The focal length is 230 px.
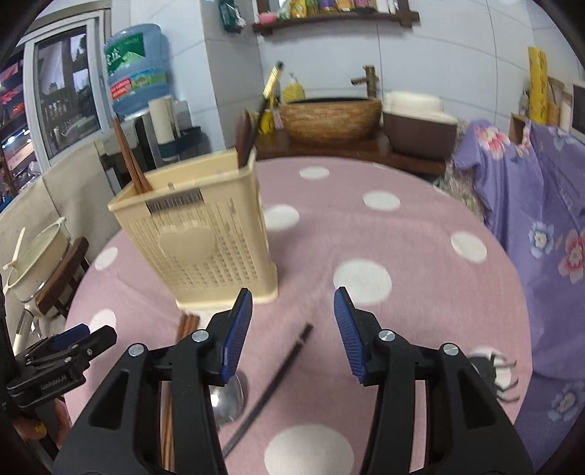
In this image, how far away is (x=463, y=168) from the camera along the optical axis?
1.540 ft

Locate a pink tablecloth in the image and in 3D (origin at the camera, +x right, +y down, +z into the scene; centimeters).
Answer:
[420, 234], at (19.3, -0.3, 30.4)

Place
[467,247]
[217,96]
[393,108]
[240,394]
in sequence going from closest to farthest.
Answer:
1. [240,394]
2. [467,247]
3. [393,108]
4. [217,96]

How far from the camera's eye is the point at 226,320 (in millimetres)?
89

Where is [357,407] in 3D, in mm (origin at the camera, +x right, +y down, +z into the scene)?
(54, 145, 144)

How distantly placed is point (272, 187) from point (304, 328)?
33.4cm

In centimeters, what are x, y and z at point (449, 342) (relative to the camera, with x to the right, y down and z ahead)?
(15.9, 10.9, 17.0)

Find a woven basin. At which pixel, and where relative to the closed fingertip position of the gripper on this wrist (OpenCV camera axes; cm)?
[331, 117], offset (11.2, -39.3, 47.2)

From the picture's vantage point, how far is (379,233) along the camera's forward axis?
12.48 inches

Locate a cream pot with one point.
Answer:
(35, 255)

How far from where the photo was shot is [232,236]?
0.187m

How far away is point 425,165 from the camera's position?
53.9 cm

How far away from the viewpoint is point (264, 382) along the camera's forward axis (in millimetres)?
174

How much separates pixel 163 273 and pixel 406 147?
24.74 inches

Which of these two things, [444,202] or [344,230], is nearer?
[344,230]

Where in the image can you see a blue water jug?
(136, 67)

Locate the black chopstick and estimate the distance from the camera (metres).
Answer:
[277,380], 0.174 metres

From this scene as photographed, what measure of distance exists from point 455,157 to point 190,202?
2.194 feet

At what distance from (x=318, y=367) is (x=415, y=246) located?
8.29 inches

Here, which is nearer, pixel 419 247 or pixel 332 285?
pixel 332 285

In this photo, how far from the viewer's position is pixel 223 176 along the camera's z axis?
0.151 metres

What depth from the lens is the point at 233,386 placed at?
0.158m

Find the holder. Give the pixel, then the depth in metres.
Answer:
[205,234], 0.180 metres
